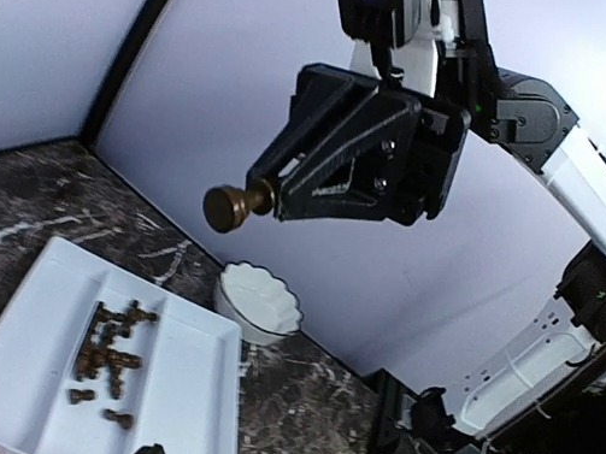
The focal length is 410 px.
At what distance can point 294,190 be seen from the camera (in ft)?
0.545

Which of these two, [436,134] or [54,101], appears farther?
[54,101]

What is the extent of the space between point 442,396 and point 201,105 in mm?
588

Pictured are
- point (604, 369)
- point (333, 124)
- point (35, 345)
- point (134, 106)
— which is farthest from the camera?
point (134, 106)

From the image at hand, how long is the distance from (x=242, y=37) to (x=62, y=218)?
403 millimetres

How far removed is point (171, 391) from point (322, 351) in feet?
0.986

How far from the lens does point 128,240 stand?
0.569 metres

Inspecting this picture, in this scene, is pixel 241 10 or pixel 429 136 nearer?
pixel 429 136

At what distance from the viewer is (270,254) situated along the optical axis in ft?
2.375

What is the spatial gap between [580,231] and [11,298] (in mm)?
803

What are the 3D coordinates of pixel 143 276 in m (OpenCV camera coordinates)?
(-0.218, 0.067, 0.536)

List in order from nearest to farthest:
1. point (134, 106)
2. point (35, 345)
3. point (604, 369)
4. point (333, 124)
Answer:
1. point (333, 124)
2. point (35, 345)
3. point (604, 369)
4. point (134, 106)

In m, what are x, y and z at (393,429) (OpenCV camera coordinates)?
(0.148, 0.318, 0.593)

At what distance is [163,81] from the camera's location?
2.258 ft

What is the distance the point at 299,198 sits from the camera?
0.560 ft

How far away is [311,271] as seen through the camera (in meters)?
0.713

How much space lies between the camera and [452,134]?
0.198 meters

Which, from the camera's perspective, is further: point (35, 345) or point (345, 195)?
point (35, 345)

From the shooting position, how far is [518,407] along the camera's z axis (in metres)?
0.659

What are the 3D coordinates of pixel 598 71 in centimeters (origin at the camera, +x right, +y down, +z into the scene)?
(45.5, -24.1, 49.5)

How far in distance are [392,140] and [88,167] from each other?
23.70 inches

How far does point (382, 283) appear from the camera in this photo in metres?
0.688

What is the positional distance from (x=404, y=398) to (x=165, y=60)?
0.746 meters
